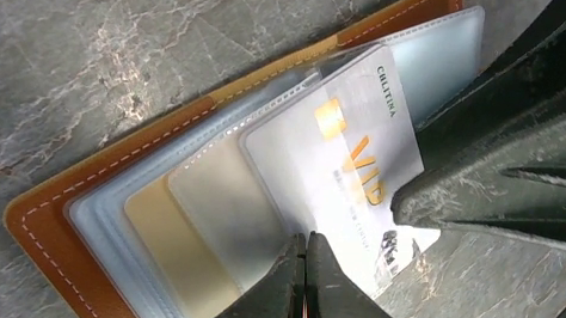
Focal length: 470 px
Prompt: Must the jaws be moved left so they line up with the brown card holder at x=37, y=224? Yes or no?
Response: yes

